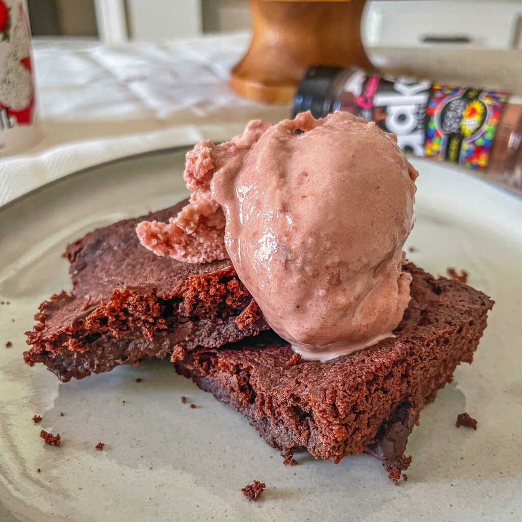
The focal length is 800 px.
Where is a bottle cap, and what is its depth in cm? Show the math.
Pixel: (315, 90)
Edge pixels: (294, 117), (328, 66)
Size in the image = sqrt((328 - 294)**2 + (117 - 66)**2) = 61 px
Real size ~ 3.2 cm
Depth = focal length * real size / size in the image = 800 * 3.2 / 61 = 42.0 cm
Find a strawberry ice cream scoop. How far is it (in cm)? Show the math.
Pixel: (304, 227)
Edge pixels: (193, 150), (409, 300)
Size in the image = sqrt((409 - 193)**2 + (300 - 150)**2) = 263 px
Real size ~ 8.3 cm
Depth = focal length * real size / size in the image = 800 * 8.3 / 263 = 25.2 cm
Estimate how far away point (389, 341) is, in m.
0.259
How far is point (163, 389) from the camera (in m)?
0.275
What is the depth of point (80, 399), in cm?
26.9
